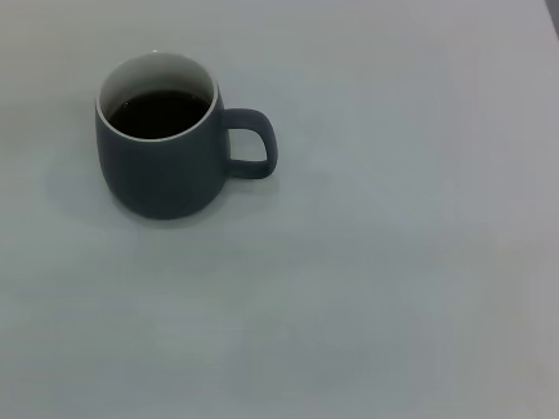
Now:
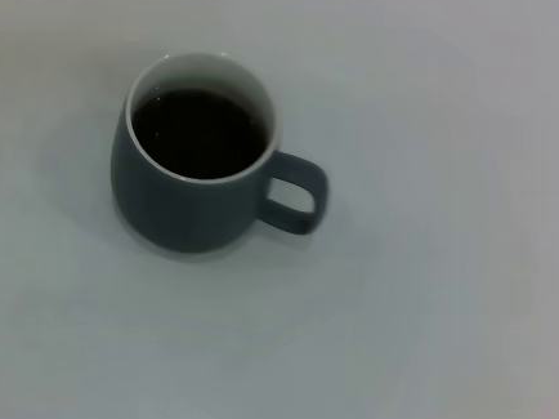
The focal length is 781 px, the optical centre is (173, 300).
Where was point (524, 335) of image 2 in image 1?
[476, 206]
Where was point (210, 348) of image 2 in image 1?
[218, 282]
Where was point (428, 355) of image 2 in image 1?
[399, 241]
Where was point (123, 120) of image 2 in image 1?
[97, 117]
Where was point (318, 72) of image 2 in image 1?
[250, 66]
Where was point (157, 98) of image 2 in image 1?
[125, 103]
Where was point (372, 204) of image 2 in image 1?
[321, 145]
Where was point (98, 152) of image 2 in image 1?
[91, 168]
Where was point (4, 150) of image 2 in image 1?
[18, 186]
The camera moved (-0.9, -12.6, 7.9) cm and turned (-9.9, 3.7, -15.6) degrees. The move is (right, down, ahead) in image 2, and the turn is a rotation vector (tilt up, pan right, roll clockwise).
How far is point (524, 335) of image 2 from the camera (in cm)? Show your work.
Match in image 1: (476, 206)
Lens distortion: small
Without the rotation = (476, 206) rotated by (9.9, -3.7, 15.6) degrees = (459, 150)
Parallax in y = 150 - 335 = -185 px
Pixels from centre = 150 - 300 = -150 px
Depth = (focal length * move down - pixels from centre * move ahead) / parallax = (781 * (-12.6) - (-150) * 7.9) / (-185) = (-9840.6 - (-1185)) / (-185) = -8655.6 / (-185) = 46.8 cm
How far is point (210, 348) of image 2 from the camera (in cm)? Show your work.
Match in image 1: (218, 282)
Lens distortion: small
Without the rotation = (218, 282) rotated by (9.9, -3.7, 15.6) degrees = (190, 153)
Parallax in y = 153 - 348 = -195 px
Pixels from centre = 153 - 300 = -147 px
Depth = (focal length * move down - pixels from centre * move ahead) / parallax = (781 * (-12.6) - (-147) * 7.9) / (-195) = (-9840.6 - (-1161.3)) / (-195) = -8679.3 / (-195) = 44.5 cm
